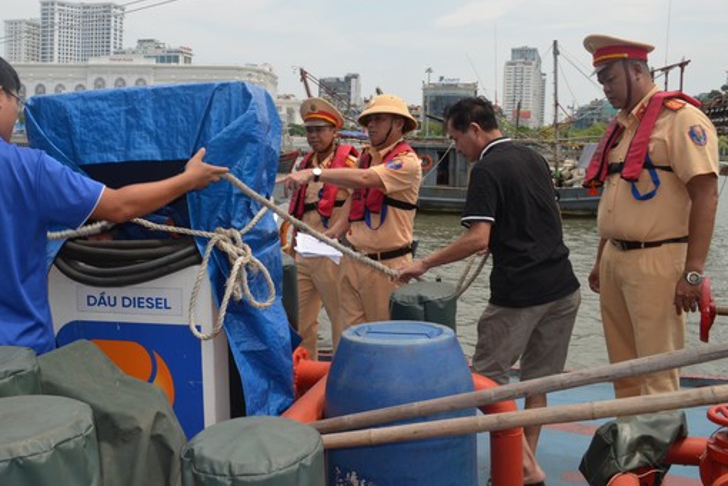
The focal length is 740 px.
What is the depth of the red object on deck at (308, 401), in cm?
269.9
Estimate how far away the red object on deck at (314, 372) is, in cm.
338.9
